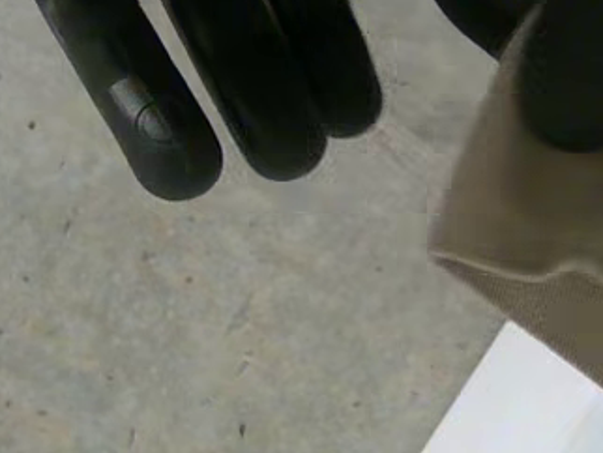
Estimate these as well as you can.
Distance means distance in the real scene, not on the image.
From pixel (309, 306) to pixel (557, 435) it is 0.195m.
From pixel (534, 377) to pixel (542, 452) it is 0.066m.
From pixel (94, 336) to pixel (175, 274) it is 0.060m.
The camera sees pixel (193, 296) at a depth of 0.468m.
